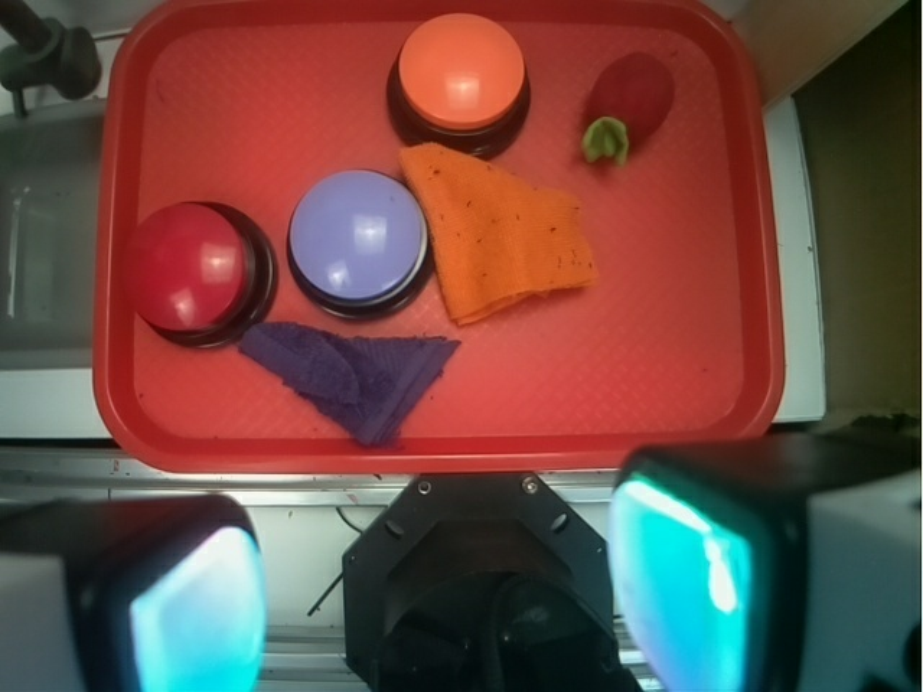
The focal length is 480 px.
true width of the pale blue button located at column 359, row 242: 8 centimetres
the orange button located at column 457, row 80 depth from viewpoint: 27 centimetres
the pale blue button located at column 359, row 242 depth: 26 centimetres
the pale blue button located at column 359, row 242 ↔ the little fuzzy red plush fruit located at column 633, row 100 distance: 17 centimetres
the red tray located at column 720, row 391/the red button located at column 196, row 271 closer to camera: The red button
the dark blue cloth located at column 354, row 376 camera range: 28 centimetres
